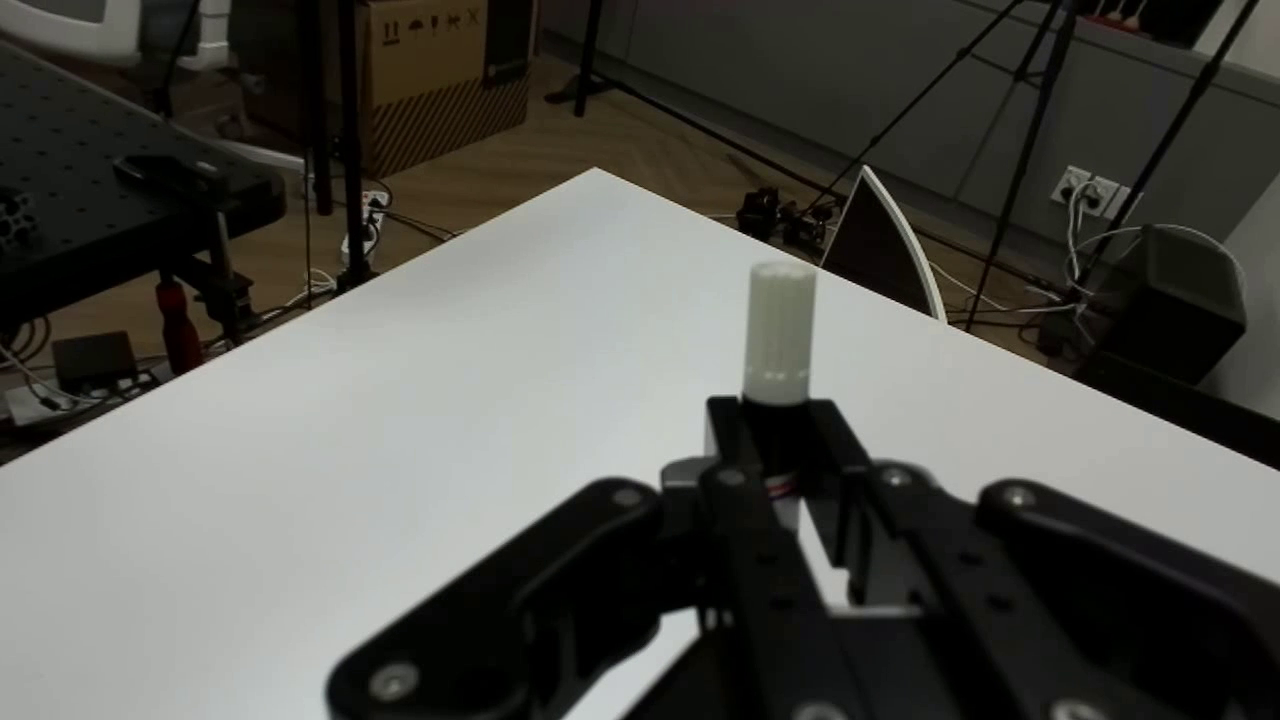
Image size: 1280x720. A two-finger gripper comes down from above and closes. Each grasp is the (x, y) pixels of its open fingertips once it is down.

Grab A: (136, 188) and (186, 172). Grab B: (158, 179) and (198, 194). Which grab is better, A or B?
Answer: A

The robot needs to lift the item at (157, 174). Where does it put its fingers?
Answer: [[149, 204], [238, 183]]

